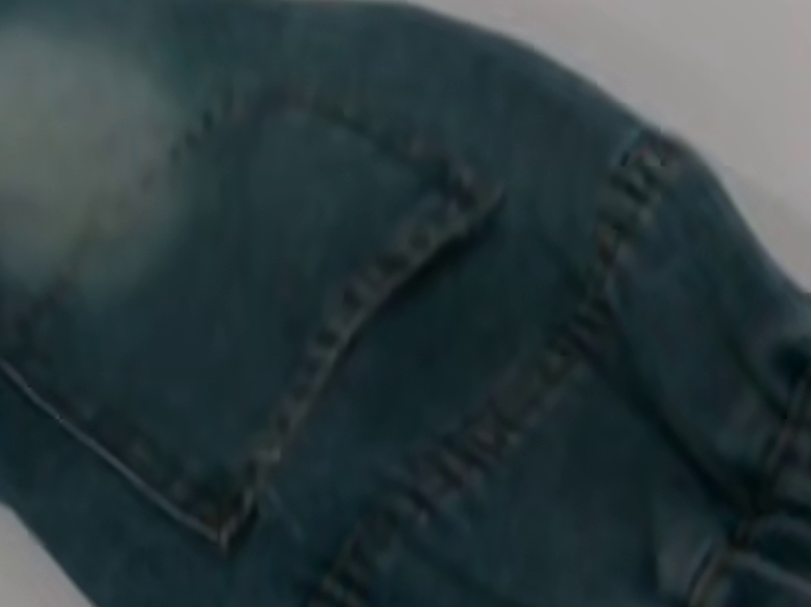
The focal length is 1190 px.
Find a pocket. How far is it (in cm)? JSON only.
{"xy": [182, 350], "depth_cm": 32.9}
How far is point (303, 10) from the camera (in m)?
0.381
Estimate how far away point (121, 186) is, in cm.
36.9
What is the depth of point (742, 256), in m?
0.285
